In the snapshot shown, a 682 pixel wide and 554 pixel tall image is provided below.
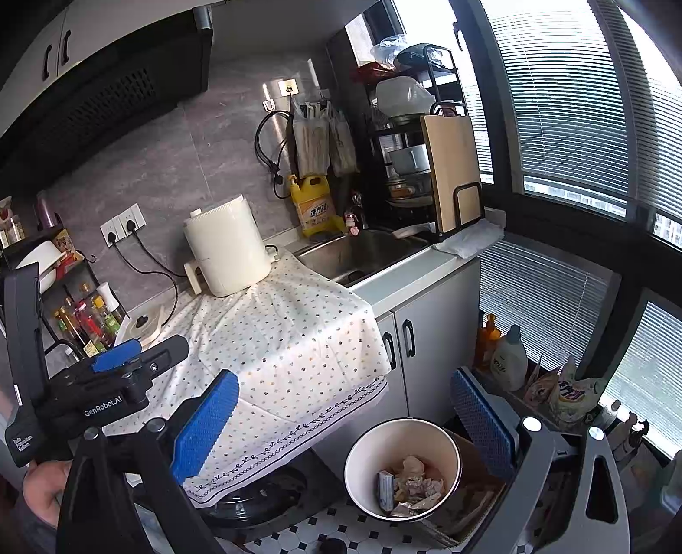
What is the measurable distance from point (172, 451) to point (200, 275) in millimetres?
837

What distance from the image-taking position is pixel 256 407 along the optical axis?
46.0 centimetres

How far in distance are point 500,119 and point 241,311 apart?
861 millimetres

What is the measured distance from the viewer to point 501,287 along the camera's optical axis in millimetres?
800

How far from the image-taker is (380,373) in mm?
561

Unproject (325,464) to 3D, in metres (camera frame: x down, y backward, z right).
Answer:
(0.588, -0.691, -0.050)

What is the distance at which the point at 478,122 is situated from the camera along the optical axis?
590mm

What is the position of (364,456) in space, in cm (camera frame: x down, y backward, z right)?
(41.4, -51.4, 5.5)

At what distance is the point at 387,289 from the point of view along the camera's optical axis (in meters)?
0.57

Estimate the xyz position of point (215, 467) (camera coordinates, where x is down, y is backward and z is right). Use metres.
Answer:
(0.424, -0.436, -0.286)

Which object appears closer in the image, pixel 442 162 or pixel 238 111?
pixel 442 162

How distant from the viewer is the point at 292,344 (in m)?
0.48

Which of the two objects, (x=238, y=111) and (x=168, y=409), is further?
(x=238, y=111)

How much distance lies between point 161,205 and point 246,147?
0.36 m

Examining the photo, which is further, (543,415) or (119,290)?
(119,290)

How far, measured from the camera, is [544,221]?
56.3cm

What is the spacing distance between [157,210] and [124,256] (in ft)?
0.69

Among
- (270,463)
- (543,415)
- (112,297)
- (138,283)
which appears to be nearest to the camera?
(270,463)

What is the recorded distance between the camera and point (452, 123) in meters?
0.55

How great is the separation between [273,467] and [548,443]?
694mm

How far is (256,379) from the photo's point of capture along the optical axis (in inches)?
17.58

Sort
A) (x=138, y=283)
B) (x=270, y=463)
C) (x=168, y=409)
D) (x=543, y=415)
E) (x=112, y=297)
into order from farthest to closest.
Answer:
(x=138, y=283) → (x=112, y=297) → (x=543, y=415) → (x=270, y=463) → (x=168, y=409)

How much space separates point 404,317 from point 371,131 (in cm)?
59.7
